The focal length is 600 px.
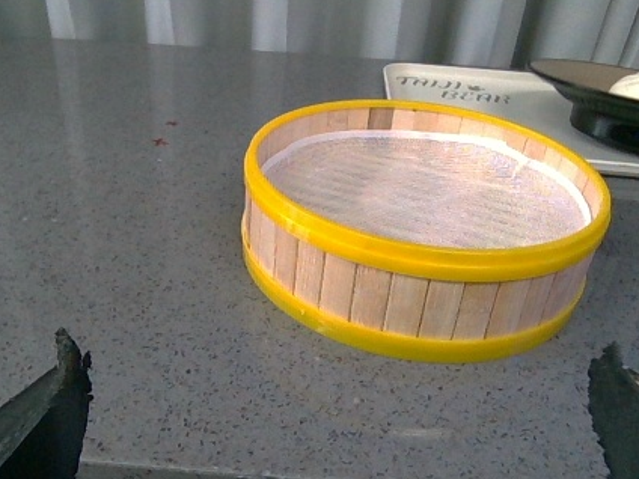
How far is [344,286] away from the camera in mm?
302

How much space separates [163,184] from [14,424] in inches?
15.70

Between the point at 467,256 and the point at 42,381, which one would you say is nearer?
the point at 42,381

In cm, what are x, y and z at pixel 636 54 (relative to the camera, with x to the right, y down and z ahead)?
(40.5, -23.6, 79.8)

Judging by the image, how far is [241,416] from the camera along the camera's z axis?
0.891ft

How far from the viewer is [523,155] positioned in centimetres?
43.7

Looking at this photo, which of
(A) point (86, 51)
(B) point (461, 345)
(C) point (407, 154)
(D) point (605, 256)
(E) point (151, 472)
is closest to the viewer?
(E) point (151, 472)

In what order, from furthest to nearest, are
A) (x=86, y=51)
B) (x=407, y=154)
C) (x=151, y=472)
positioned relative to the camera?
(x=86, y=51) → (x=407, y=154) → (x=151, y=472)

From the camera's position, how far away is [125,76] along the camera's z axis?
696 millimetres

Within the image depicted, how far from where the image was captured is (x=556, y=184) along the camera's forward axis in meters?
0.406

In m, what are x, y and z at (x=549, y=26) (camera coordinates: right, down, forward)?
(0.300, -0.279, 0.812)

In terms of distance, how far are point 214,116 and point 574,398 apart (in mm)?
424

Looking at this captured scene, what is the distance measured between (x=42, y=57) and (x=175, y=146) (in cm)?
34.1

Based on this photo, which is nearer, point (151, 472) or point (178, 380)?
point (151, 472)

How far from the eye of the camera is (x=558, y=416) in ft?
0.949

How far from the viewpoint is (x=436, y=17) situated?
0.813 m

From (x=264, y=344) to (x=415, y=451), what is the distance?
0.310 feet

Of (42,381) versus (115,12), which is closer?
(42,381)

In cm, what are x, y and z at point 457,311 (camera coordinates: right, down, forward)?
(6.7, 3.5, 29.8)

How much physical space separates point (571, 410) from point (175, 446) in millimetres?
188

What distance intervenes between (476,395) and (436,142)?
8.98 inches

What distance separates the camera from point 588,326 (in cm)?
35.3

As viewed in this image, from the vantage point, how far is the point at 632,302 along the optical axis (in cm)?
37.9
